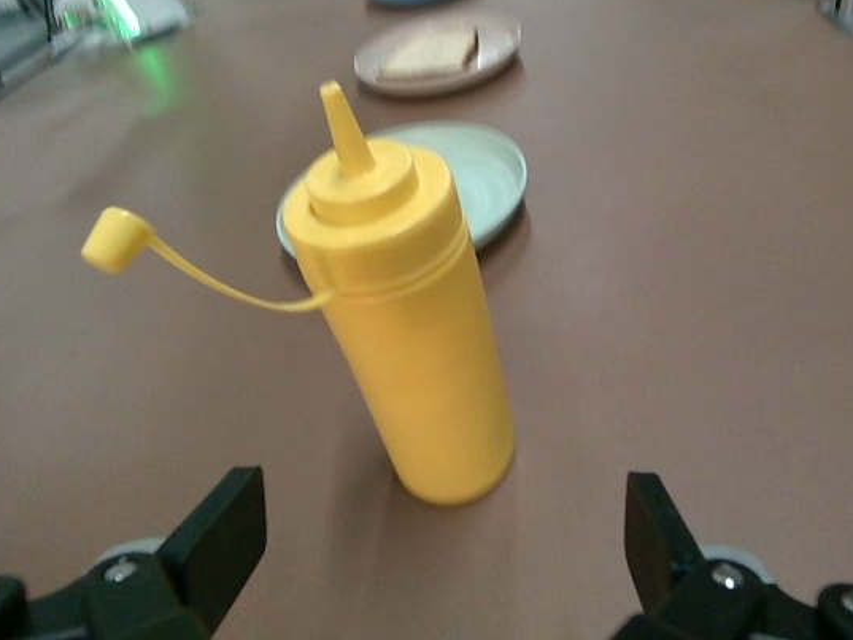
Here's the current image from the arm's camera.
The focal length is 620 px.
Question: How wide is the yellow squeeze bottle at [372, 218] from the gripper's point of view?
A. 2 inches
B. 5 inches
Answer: A

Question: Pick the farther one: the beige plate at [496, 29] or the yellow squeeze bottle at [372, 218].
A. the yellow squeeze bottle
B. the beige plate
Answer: B

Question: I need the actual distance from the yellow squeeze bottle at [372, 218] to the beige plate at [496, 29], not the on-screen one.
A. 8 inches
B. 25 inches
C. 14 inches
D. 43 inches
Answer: B

